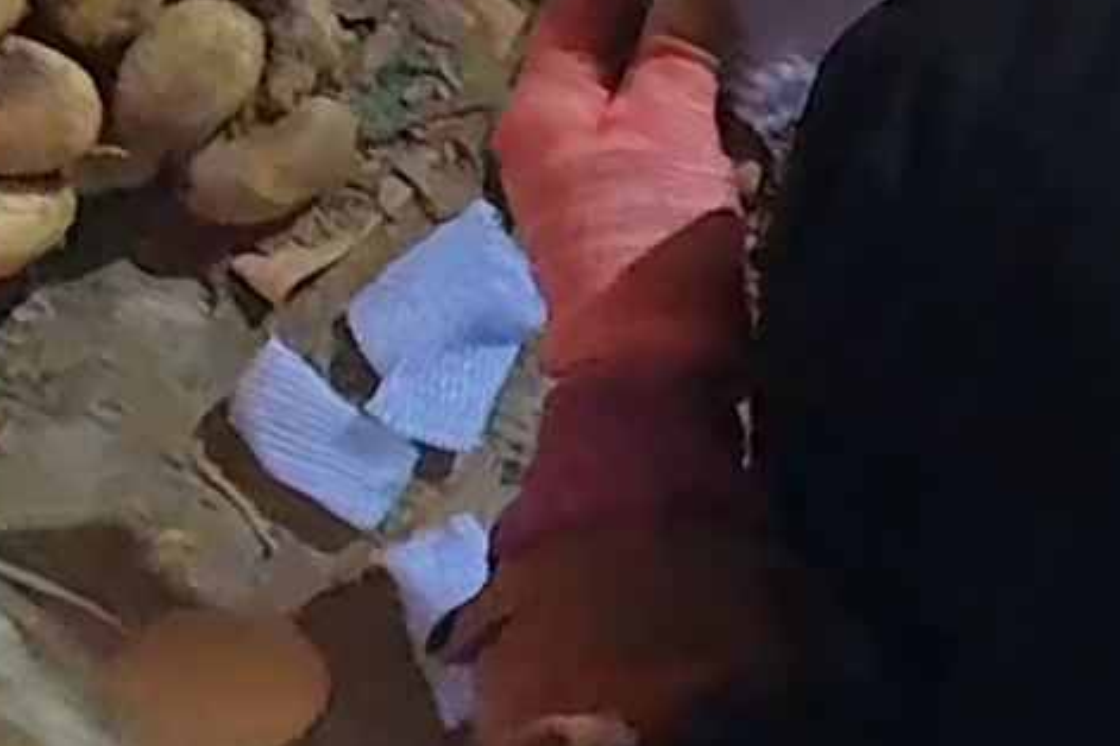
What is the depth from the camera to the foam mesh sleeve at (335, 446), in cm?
69.7
